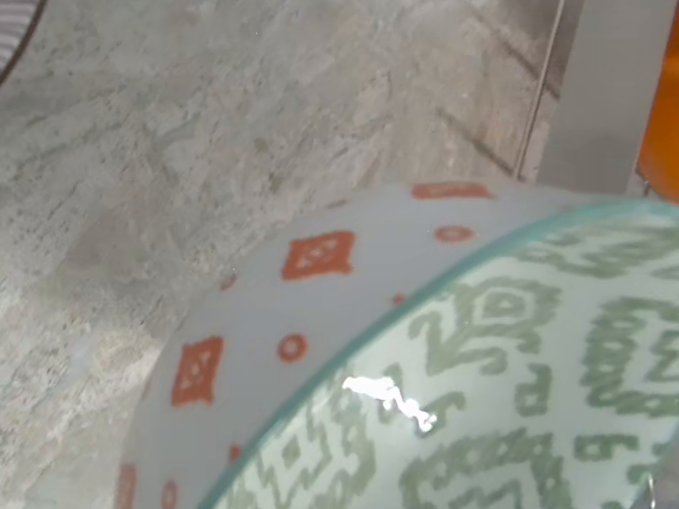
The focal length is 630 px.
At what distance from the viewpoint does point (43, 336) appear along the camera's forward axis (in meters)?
0.166

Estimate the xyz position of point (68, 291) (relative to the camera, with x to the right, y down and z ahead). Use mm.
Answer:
(-79, 10, 170)

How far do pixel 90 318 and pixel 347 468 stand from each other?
0.082 metres

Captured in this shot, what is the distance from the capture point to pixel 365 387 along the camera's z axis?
0.157 metres

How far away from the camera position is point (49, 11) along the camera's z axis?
0.159 meters

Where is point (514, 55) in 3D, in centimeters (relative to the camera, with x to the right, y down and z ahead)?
(6.9, -8.1, 31.0)

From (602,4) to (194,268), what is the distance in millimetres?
167

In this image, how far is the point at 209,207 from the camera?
0.203 m

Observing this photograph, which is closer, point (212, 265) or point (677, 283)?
point (677, 283)

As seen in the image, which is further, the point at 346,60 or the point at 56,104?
the point at 346,60

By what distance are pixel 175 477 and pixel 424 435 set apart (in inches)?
3.84

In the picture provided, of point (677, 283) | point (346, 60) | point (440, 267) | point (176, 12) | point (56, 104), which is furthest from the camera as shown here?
point (346, 60)

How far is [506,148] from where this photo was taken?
1.024 feet

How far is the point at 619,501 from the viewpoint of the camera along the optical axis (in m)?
0.165

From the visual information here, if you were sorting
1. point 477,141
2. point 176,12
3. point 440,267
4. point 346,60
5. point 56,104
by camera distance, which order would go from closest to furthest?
point 440,267, point 56,104, point 176,12, point 346,60, point 477,141

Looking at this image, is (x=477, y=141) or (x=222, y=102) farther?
(x=477, y=141)

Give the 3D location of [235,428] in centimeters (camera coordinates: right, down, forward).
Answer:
(-1.3, 1.9, 7.4)

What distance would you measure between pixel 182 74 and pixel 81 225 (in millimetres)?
56

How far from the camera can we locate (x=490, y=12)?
11.65 inches

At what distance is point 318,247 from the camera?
9.1 cm

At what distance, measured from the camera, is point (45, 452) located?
168mm

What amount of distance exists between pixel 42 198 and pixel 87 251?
0.020 metres
